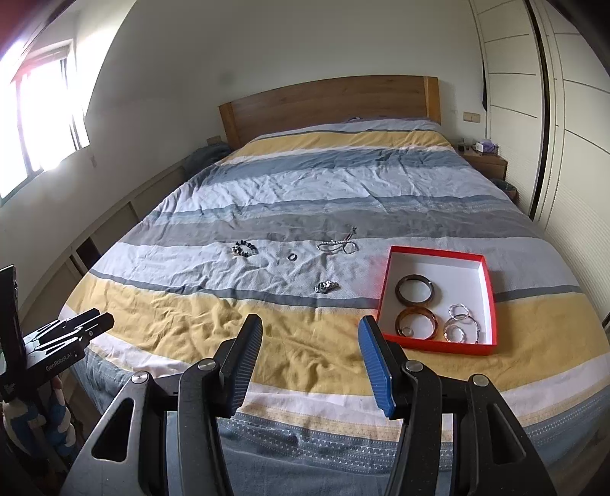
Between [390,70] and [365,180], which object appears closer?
[365,180]

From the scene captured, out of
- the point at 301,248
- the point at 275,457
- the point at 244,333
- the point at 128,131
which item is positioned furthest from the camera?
the point at 128,131

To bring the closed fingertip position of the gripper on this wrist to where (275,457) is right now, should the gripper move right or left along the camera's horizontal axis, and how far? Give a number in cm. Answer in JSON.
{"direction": "left", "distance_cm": 4.6}

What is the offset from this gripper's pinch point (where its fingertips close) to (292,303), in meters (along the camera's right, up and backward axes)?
(-0.036, -0.047, -0.315)

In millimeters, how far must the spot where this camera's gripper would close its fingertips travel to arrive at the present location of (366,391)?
228

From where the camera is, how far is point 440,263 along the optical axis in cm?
43.8

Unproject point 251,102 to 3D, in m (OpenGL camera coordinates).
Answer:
(-0.501, 1.346, -1.640)

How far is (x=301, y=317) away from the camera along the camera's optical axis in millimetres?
418

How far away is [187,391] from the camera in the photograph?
61mm

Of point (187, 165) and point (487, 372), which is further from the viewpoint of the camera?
point (187, 165)

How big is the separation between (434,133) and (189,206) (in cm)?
152.3

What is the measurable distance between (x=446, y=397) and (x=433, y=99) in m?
2.035

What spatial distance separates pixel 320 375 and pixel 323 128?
157.9 cm

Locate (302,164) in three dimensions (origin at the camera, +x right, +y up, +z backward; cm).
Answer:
(-4.2, 48.9, -113.8)

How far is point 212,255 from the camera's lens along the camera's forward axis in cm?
61.6

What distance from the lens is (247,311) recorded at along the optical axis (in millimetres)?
443

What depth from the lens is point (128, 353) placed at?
379 mm

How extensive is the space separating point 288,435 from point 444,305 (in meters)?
0.335

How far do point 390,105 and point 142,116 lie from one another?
2.018 metres

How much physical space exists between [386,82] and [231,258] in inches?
68.94

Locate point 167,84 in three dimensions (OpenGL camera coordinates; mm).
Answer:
(-1325, 1623, -1408)

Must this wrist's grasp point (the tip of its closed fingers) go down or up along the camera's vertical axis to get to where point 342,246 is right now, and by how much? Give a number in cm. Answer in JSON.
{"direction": "up", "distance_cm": 6.9}

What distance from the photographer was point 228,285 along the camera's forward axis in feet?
1.660

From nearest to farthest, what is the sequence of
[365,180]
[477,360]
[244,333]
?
[244,333], [477,360], [365,180]

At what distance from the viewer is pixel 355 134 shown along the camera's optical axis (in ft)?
4.495

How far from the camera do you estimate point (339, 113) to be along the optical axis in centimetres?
158.9
